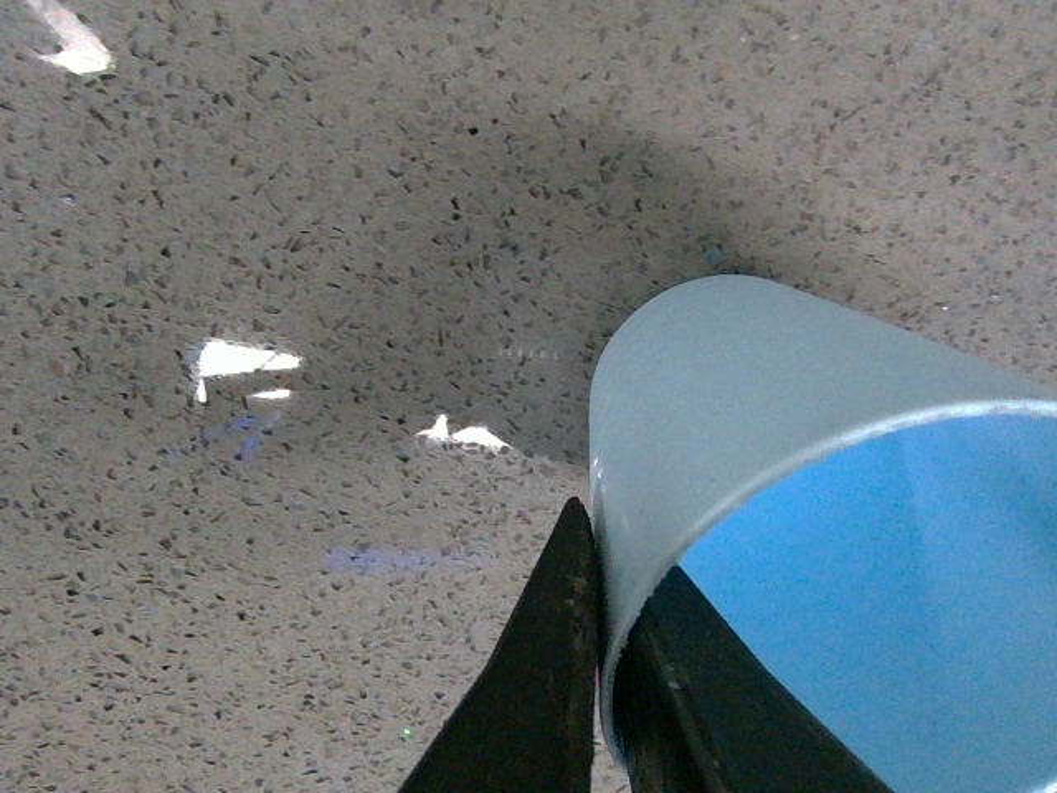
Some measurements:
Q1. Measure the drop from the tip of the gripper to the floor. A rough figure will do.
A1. about 0.06 m

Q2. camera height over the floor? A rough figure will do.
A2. about 0.15 m

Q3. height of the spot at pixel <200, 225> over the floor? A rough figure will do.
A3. about 0.00 m

